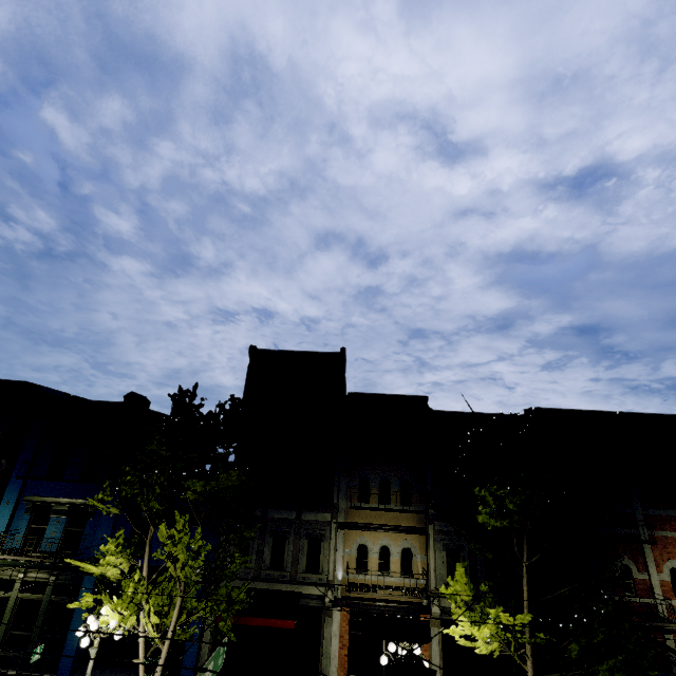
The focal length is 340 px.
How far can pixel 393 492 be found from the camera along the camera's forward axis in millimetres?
16000

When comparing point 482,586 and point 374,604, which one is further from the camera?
point 374,604

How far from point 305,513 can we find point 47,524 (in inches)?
482

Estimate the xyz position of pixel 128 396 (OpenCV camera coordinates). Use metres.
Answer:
(-10.57, 2.96, 17.05)

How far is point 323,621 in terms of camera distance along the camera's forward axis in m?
14.1

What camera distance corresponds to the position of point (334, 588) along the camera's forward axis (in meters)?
14.8

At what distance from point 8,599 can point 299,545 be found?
12.8 m

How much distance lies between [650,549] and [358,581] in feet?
41.5

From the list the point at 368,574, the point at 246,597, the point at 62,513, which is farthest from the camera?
the point at 62,513

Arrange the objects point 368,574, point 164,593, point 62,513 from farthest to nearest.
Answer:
point 62,513 → point 368,574 → point 164,593

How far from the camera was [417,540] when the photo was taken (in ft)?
50.0

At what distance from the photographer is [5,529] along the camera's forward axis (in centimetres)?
1562

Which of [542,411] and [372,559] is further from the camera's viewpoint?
[542,411]

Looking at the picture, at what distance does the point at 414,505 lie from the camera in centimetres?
1577

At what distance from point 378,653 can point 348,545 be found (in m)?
3.96

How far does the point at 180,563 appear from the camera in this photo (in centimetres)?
1152

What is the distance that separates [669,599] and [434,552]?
28.6 ft

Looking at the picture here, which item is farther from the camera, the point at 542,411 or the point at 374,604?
the point at 542,411

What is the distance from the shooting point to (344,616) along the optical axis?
1402 centimetres

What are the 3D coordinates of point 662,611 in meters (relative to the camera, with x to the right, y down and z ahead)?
(12.84, 10.79, 13.36)

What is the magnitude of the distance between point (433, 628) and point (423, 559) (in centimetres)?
238

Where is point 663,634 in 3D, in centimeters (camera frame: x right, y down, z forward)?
(1304, 1186, 1353)

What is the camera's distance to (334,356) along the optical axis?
18094 millimetres
